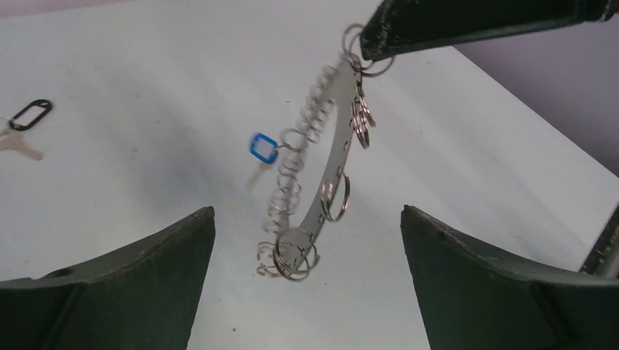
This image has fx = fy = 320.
If this picture were rotated 180 degrees, would the small key at <12, 142> end up to the right or left of the blue tag at <263, 145>?
right
Fill the blank with right or left so the sentence is incorrect for the camera view: 'The gripper is not to the ___ of the small key at <12, 142>.'
right
Would shifting the gripper to the right, as the camera sees it, shrink its sideways misalignment with the blue tag at <263, 145>?
no
